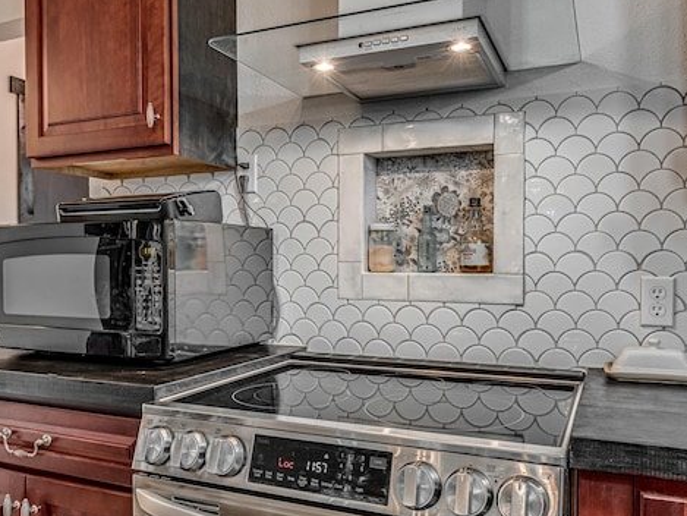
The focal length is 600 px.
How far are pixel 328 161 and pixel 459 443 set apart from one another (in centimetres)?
106

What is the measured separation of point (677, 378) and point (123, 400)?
3.87ft

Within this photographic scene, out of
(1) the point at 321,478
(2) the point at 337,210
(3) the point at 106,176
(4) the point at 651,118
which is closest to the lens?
(1) the point at 321,478

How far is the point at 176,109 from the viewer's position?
1656 millimetres

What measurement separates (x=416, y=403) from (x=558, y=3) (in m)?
0.86

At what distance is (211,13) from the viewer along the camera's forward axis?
1.83 metres

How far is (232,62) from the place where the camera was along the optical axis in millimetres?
1908

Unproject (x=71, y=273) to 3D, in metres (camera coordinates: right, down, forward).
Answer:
(-0.70, 0.04, 1.56)

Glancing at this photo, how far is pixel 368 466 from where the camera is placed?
0.97m

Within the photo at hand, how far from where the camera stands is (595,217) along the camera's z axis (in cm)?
146

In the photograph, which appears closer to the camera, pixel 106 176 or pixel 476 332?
pixel 476 332

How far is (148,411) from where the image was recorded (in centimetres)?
122

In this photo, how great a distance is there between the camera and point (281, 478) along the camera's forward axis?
3.38 feet

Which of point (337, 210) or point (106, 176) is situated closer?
point (337, 210)

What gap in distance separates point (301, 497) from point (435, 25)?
95cm

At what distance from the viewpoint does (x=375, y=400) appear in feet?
4.10

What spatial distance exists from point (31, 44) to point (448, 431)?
1.69 metres

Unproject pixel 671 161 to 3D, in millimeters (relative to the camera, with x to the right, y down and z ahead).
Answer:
(779, -227, 1393)

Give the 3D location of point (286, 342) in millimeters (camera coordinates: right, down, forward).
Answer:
(-174, 260, 1825)

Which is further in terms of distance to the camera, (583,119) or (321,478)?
(583,119)

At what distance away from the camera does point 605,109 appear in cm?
145

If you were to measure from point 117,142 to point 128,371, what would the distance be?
674 mm

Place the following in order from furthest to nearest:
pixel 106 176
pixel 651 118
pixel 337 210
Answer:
1. pixel 106 176
2. pixel 337 210
3. pixel 651 118
